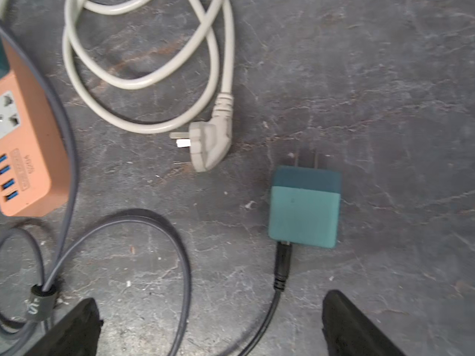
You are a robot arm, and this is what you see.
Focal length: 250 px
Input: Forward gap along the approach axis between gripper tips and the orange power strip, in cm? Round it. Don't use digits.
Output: Thirteen centimetres
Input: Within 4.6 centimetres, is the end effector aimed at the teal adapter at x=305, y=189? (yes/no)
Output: No
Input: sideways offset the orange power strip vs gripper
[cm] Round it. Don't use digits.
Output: Left by fifteen centimetres
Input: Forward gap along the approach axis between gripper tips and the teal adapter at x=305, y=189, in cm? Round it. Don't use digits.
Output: Eight centimetres
